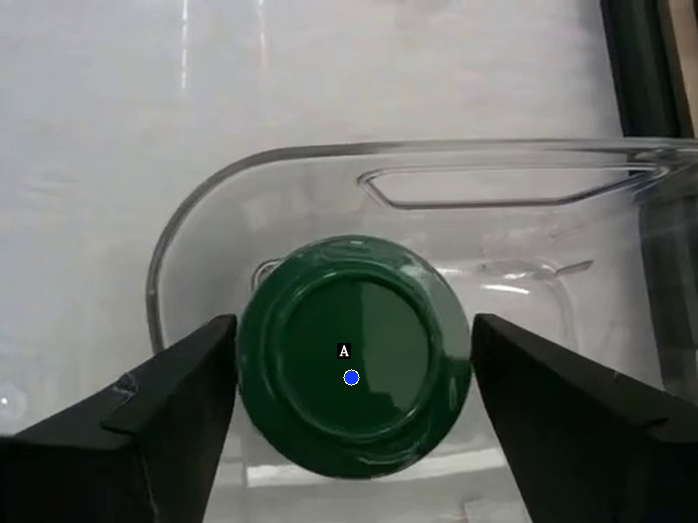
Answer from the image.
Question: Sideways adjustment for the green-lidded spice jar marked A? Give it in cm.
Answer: Left 0.5 centimetres.

